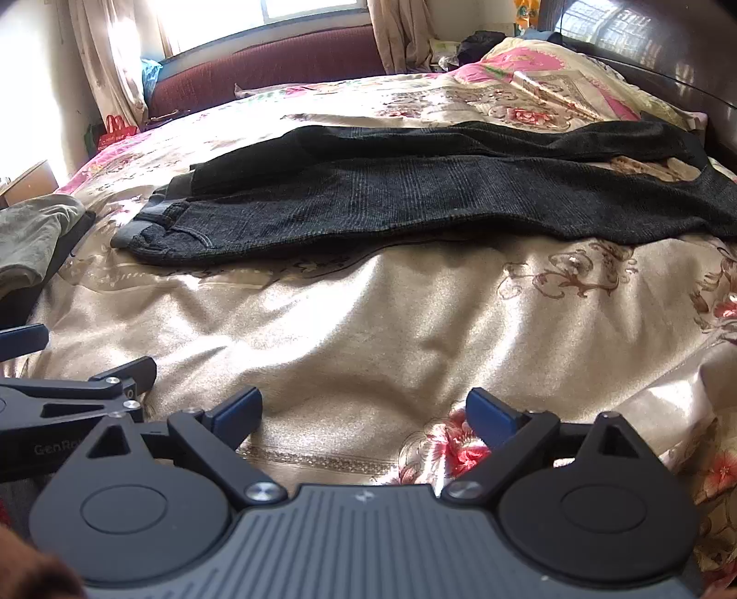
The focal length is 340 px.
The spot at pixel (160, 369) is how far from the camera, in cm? about 18.3 centimetres
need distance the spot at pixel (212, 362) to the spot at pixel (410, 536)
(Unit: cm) about 16.9 centimetres
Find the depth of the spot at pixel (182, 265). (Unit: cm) about 25.9 centimetres
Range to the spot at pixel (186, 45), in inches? about 65.6 inches
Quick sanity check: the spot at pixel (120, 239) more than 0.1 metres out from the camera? yes
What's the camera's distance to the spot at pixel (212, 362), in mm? about 185 millimetres
